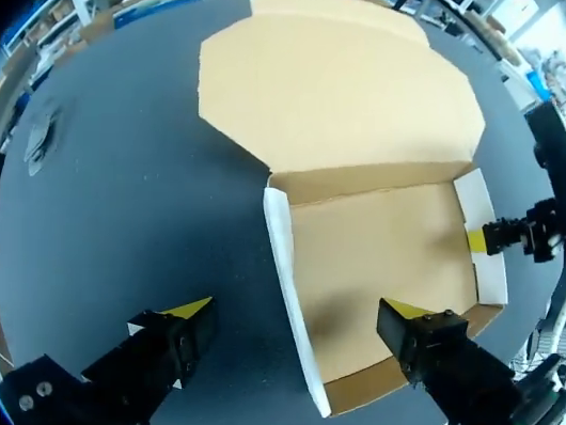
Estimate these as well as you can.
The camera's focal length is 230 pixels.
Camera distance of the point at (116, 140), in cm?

About 16 centimetres.

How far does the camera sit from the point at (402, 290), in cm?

Looks like 15 centimetres.

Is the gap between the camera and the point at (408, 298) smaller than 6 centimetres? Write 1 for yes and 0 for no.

0

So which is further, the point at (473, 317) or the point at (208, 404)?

It's the point at (473, 317).

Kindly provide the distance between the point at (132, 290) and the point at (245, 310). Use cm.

The distance is about 9 centimetres.

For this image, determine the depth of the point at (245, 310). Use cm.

Roughly 14 centimetres.

